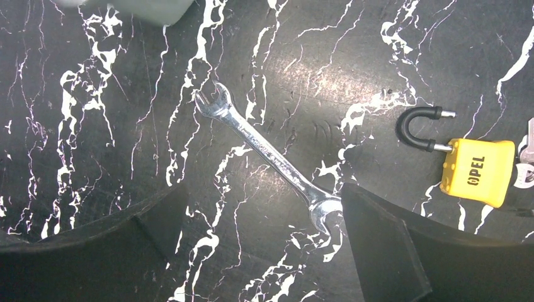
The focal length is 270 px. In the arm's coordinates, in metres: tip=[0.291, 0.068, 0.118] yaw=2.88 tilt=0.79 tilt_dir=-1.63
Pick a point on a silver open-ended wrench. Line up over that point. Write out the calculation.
Silver open-ended wrench: pixel (217, 108)
Where the gripper would land: (280, 161)
Gap right in the image ~ -0.055 m
Gap up in the image ~ 0.047 m
Image right, in the arm's axes = (cos(yaw), sin(yaw)) = (cos(2.88), sin(2.88)) = (-0.966, 0.259)
Image up, in the arm's axes = (-sin(yaw), cos(yaw)) = (-0.259, -0.966)
Move = gap right * image right + gap up * image up = -0.055 * (-0.966, 0.259) + 0.047 * (-0.259, -0.966) = (0.041, -0.060) m
Target = tip + move = (0.291, 0.068) + (0.041, -0.060) = (0.332, 0.008) m
Distance to move = sqrt(0.041**2 + (-0.060)**2) = 0.073 m
Lined up before the move (within 0.02 m)? 0.073 >= 0.02, so no
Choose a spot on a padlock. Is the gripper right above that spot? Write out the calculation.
Padlock: pixel (479, 160)
Where the gripper would land: (280, 161)
Gap right in the image ~ 0.150 m
Gap up in the image ~ 0.006 m
Image right, in the arm's axes = (cos(yaw), sin(yaw)) = (cos(2.88), sin(2.88)) = (-0.966, 0.259)
Image up, in the arm's axes = (-sin(yaw), cos(yaw)) = (-0.259, -0.966)
Move = gap right * image right + gap up * image up = 0.150 * (-0.966, 0.259) + 0.006 * (-0.259, -0.966) = (-0.146, 0.033) m
Target = tip + move = (0.291, 0.068) + (-0.146, 0.033) = (0.145, 0.101) m
Distance to move = sqrt((-0.146)**2 + 0.033**2) = 0.150 m
Lined up (within 0.02 m)? 0.150 >= 0.02, so no
